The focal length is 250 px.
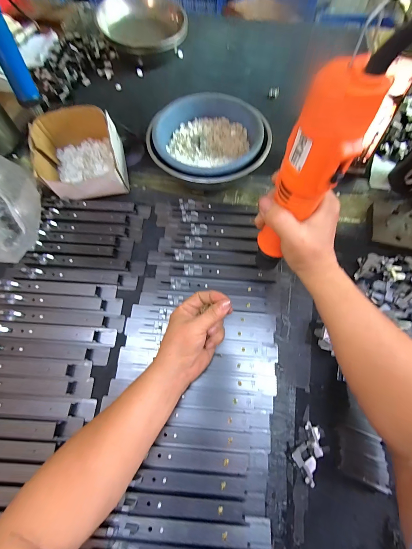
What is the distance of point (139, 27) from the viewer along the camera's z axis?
24.66 inches

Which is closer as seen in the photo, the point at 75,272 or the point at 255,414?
the point at 255,414

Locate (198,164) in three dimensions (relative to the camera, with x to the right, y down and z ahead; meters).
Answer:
(-0.015, -0.215, 0.485)

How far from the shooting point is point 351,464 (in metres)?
0.290

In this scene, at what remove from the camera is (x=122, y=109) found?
583 millimetres

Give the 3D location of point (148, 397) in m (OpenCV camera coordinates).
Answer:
(-0.062, 0.131, 0.264)

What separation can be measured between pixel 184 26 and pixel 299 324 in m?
0.752

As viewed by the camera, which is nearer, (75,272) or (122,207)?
(75,272)

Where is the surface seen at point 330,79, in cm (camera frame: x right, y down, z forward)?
(7.2, -11.2, 14.3)

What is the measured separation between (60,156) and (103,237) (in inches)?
8.57

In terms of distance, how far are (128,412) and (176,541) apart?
0.145 metres

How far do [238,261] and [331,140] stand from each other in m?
0.255

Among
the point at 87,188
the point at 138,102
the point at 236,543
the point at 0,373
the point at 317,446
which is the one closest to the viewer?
the point at 236,543

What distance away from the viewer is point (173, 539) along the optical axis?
0.261m

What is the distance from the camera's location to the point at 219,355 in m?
0.342

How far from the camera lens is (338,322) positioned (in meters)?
0.251

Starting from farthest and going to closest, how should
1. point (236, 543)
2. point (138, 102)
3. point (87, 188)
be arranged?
point (138, 102) → point (87, 188) → point (236, 543)

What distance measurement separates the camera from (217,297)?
31.1cm

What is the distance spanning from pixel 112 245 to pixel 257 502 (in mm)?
402

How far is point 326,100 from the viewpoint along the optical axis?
0.147 meters

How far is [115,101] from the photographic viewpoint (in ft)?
1.950

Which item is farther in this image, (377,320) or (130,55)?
(130,55)

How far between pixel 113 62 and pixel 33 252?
0.562m
